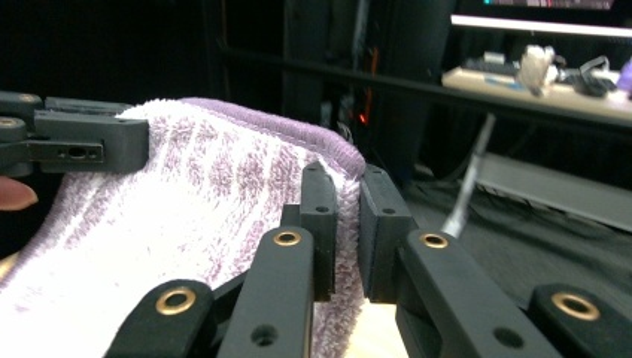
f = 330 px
Query: Where in the image can you see the purple hem?
Result: <339, 154>
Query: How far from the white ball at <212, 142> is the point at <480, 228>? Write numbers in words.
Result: White ball not found.
